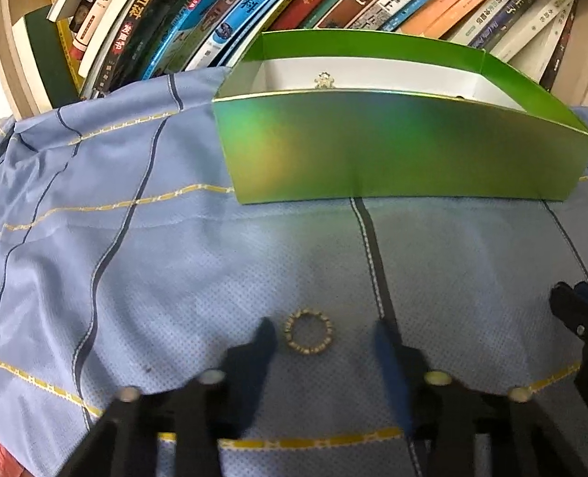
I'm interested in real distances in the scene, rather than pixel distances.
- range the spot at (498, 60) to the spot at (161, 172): 0.374 m.
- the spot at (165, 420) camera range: 0.066 m.
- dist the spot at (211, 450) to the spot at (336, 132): 0.140 m.
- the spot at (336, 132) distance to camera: 0.136 m.
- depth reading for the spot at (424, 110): 0.122 m.
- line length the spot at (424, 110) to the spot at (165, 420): 0.168 m.
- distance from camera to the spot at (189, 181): 0.200 m.
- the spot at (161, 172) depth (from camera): 0.213 m.
